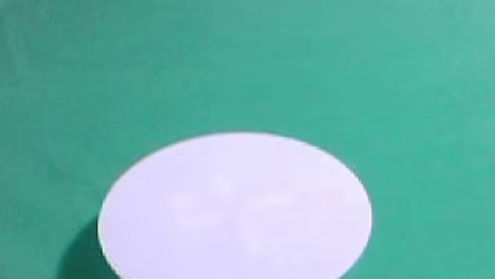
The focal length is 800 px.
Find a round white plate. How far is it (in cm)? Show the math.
Pixel: (238, 222)
Endpoints: (98, 223), (372, 223)
Size in pixels = 372 - 98 = 274 px
Actual size ~ 11.8 cm
Distance = focal length * actual size / size in pixels = 800 * 11.8 / 274 = 34.5 cm
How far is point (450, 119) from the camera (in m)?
0.398
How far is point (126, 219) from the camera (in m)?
0.347
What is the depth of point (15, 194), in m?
0.389
